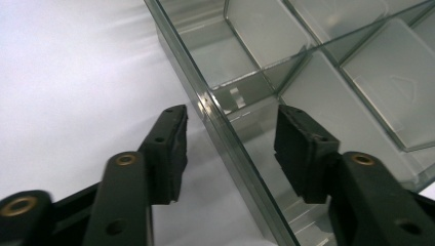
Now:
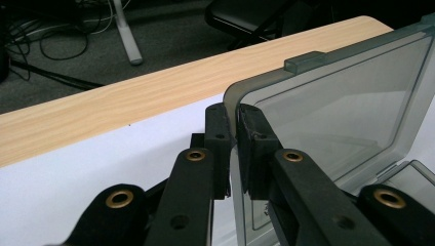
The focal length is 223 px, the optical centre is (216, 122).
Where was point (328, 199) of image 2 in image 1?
on the gripper
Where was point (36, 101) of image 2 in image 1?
out of view
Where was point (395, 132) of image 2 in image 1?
out of view
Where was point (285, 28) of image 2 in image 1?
out of view
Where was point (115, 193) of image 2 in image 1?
on the gripper
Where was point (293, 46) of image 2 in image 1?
out of view
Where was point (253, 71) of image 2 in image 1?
out of view
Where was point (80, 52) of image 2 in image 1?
out of view
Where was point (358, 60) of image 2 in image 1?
out of view
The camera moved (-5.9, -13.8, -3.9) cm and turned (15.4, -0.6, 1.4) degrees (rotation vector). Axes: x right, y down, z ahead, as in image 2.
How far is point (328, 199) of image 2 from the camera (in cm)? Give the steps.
Same point in image 1: it moves with the camera, so can't triangulate
Depth by eye ≈ 5.4 cm
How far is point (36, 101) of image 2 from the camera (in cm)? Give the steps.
Same point in image 1: out of view, so can't triangulate
Depth by eye ≈ 105.8 cm
